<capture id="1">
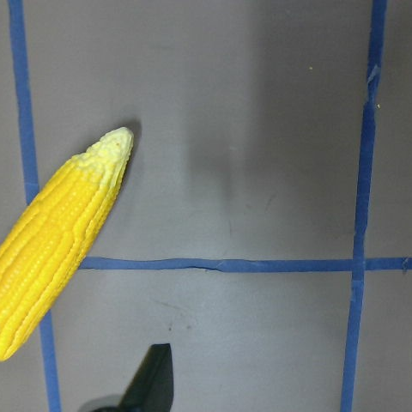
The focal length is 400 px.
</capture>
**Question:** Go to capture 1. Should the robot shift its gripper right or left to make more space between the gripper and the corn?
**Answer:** right

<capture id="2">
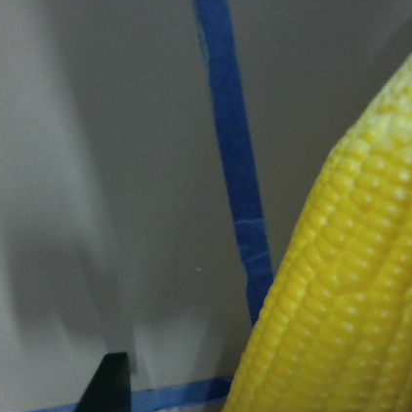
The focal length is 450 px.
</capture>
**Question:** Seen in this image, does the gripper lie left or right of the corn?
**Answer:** left

